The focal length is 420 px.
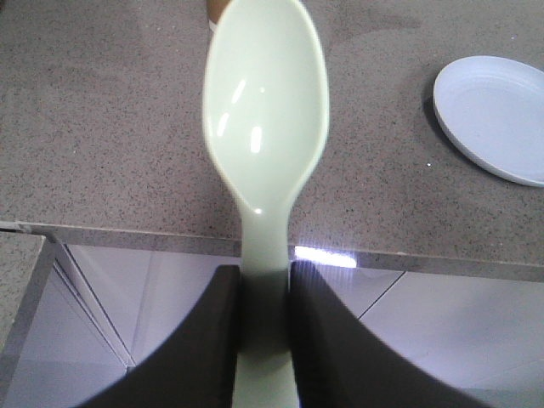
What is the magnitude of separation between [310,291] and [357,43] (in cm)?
61.3

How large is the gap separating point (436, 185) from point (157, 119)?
0.346 metres

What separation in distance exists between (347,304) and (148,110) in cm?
38.0

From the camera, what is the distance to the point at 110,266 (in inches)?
20.30

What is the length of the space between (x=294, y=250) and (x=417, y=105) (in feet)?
0.941

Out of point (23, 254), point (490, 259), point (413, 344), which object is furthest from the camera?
point (413, 344)

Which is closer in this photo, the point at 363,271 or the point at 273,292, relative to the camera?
the point at 273,292

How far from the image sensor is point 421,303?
576 mm

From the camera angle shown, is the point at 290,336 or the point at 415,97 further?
the point at 415,97

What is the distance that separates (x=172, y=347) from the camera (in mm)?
76

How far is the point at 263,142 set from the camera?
138 millimetres

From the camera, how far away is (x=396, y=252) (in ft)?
1.457

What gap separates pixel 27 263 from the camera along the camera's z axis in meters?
0.398

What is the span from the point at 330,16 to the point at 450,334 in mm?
553

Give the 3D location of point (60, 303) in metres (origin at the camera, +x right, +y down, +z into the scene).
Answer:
(-0.259, 0.151, 0.545)

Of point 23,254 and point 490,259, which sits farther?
point 490,259

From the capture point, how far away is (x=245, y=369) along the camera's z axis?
115 millimetres

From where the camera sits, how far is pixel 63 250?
1.604ft

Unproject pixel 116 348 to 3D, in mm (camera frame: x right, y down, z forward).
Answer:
(-291, 328, 849)

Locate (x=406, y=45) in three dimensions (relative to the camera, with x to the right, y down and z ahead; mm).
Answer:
(227, -220, 653)

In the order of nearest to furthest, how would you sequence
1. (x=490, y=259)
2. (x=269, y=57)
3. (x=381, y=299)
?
(x=269, y=57)
(x=490, y=259)
(x=381, y=299)

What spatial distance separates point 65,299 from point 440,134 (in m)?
0.545

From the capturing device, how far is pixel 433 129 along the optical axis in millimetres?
553
